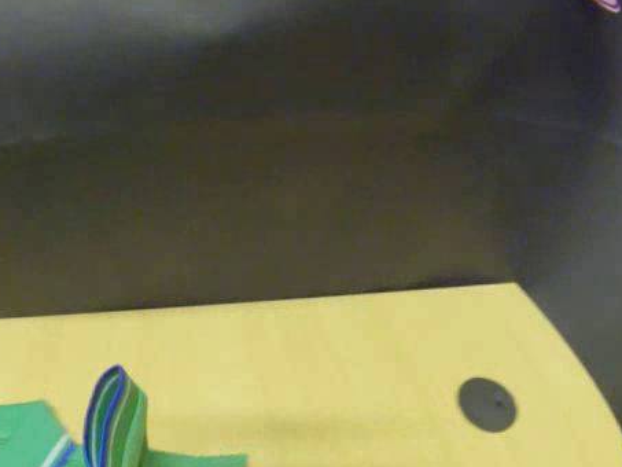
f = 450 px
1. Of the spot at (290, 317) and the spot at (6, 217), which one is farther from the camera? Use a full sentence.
When the spot at (6, 217) and the spot at (290, 317) are compared by camera distance, the farther is the spot at (290, 317).
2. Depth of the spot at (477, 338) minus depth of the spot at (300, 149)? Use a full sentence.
With the spot at (300, 149) set to zero depth, the spot at (477, 338) sits at 10.0 centimeters.
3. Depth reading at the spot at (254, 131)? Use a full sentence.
The camera is separated from the spot at (254, 131) by 25.5 centimeters.
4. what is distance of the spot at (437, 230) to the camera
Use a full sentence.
The distance between the lens and the spot at (437, 230) is 36.3 centimeters.
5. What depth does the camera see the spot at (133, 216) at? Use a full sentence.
The distance between the lens and the spot at (133, 216) is 26.9 centimeters.
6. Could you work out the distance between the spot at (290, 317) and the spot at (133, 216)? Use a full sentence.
From the spot at (290, 317) to the spot at (133, 216) it is 16.1 centimeters.
